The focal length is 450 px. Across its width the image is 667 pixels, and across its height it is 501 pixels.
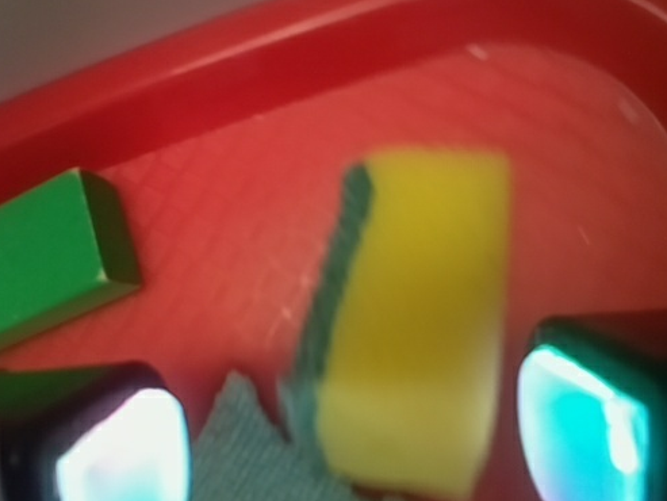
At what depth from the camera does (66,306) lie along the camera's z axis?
95 millimetres

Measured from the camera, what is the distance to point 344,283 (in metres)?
0.10

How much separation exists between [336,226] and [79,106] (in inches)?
2.52

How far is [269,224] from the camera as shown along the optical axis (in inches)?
3.99

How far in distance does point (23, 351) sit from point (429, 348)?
94 millimetres

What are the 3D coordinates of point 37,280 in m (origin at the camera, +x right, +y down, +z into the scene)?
(-0.063, 0.007, 0.094)

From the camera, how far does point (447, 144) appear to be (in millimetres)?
98

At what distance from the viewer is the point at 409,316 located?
93 millimetres

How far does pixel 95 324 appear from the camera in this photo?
0.10 m

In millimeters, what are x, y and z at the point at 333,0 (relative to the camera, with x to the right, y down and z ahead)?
(0, -53, 92)

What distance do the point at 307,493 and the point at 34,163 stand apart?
9.8cm

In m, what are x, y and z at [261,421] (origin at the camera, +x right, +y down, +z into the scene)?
(-0.015, 0.036, 0.094)

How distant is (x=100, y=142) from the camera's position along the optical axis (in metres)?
0.10

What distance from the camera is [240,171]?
0.342 ft

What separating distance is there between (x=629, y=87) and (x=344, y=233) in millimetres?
73

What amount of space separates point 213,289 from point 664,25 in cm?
11.2

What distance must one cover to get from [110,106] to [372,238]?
6.6 centimetres

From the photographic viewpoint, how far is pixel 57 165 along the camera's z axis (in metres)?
0.11
